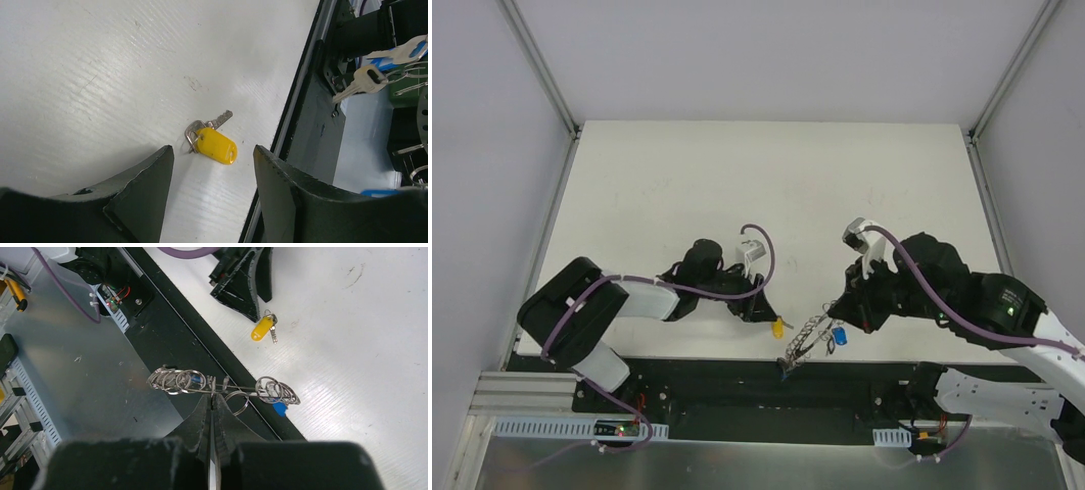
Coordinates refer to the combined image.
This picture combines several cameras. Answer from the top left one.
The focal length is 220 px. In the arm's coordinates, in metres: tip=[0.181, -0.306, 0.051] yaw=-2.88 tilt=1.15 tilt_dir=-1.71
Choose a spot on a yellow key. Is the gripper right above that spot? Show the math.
Yellow key: pixel (217, 146)
Where the gripper would land: (188, 151)
Error right in the picture ≈ 0.025 m
Error up in the picture ≈ 0.004 m
Picture right, in the arm's axes = (cos(yaw), sin(yaw)) = (cos(-2.88), sin(-2.88)) = (-0.966, -0.259)
Picture up, in the arm's axes = (-sin(yaw), cos(yaw)) = (0.259, -0.966)
Move = error right × picture right + error up × picture up = 0.025 × (-0.966, -0.259) + 0.004 × (0.259, -0.966) = (-0.023, -0.010) m
Goal = tip + move = (0.181, -0.306) + (-0.023, -0.010) = (0.158, -0.316) m
Length of the move = √((-0.023)² + (-0.010)²) = 0.025 m
Lined up (within 0.02 m)? 0.025 ≥ 0.02, so no
